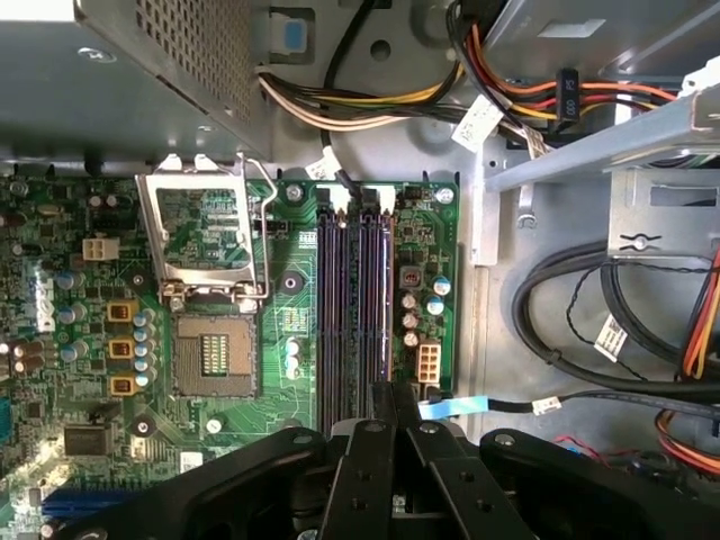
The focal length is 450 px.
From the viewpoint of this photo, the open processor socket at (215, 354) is 8.7 in away.
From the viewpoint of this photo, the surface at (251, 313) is 8.6 in away.
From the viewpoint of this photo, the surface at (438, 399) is 8.1 in away.
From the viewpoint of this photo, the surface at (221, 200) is 8.4 in away.
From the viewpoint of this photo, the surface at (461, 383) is 9.2 in away.
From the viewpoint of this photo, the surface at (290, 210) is 8.4 in away.
